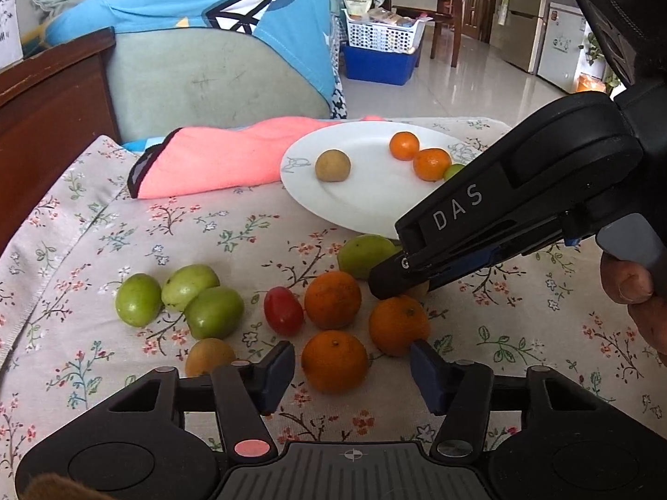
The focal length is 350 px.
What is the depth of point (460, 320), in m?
0.199
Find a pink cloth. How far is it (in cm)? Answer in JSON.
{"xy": [198, 160], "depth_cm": 29.2}
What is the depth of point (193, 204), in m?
0.280
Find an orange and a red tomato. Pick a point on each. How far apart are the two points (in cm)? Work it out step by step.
Orange: pixel (334, 361), depth ≈ 15.4 cm
Red tomato: pixel (283, 311), depth ≈ 18.2 cm
Difference across the image ≈ 3.5 cm
Depth difference = 18.2 - 15.4 = 2.8 cm
Distance = sqrt(difference across the image^2 + depth difference^2) = sqrt(3.5^2 + 2.8^2) = 4.5 cm
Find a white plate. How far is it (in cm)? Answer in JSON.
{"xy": [381, 189], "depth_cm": 29.0}
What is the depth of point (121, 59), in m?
0.334
